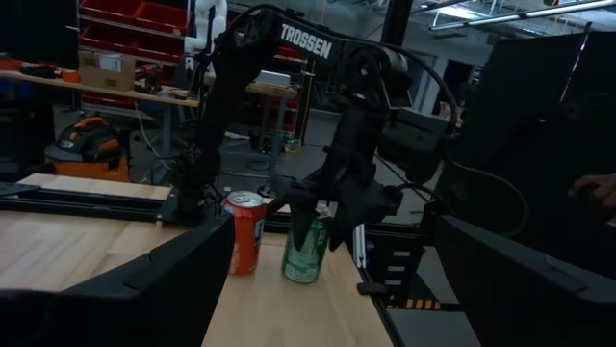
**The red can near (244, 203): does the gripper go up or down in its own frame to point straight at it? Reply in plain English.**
In the tool frame, pointing straight at the red can near (244, 203) requires the gripper to move down.

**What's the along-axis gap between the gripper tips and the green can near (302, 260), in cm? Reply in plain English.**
Around 31.5 cm forward.

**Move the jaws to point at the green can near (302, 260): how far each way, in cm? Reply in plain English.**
Translate 2.3 cm to the left and 23.3 cm down.

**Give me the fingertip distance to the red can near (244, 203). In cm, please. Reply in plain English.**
Distance is 37.1 cm.

